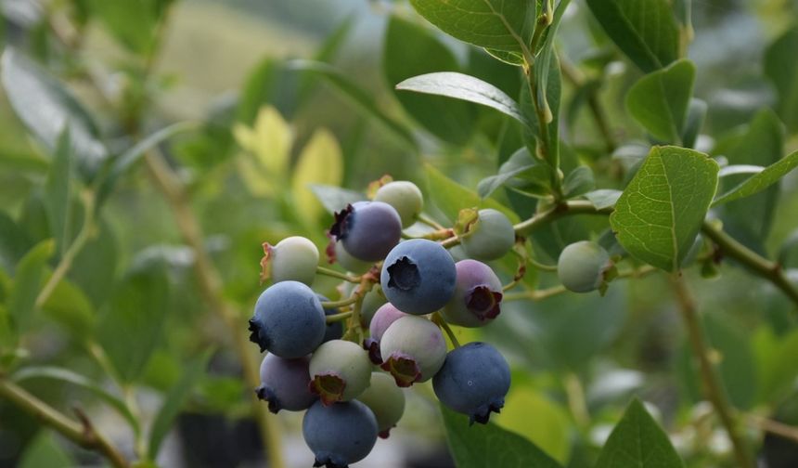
1. From this photo, how wide is the unripe green blueberry seen at <412, 350>?
~12 millimeters
2. distance the unripe green blueberry seen at <412, 350> and the green leaf seen at <464, 91>
~49 millimeters
3. Width across the blueberry seen at <473, 381>, please.
~14 millimeters
